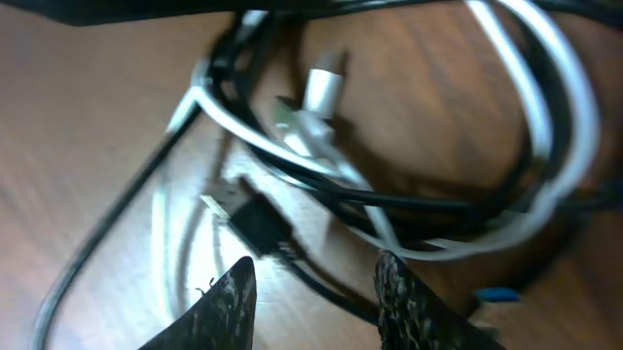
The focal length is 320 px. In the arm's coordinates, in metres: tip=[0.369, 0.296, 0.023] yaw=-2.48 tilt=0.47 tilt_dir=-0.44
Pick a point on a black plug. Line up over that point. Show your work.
Black plug: at (259, 224)
Spot straight below the gripper: (325, 261)
Error right in the image ~ -0.025 m
Error up in the image ~ 0.015 m
Image right, in the arm's axes = (cos(yaw), sin(yaw)) = (cos(-2.48), sin(-2.48)) = (-0.789, -0.614)
Image up, in the arm's axes = (-sin(yaw), cos(yaw)) = (0.614, -0.789)
Move = error right * image right + error up * image up = -0.025 * (-0.789, -0.614) + 0.015 * (0.614, -0.789) = (0.029, 0.004) m
Goal = tip + move = (0.369, 0.296) + (0.029, 0.004) = (0.398, 0.300) m
Distance to move = sqrt(0.029**2 + 0.004**2) = 0.029 m
Already lined up (within 0.02 m)? 0.029 >= 0.02, so no
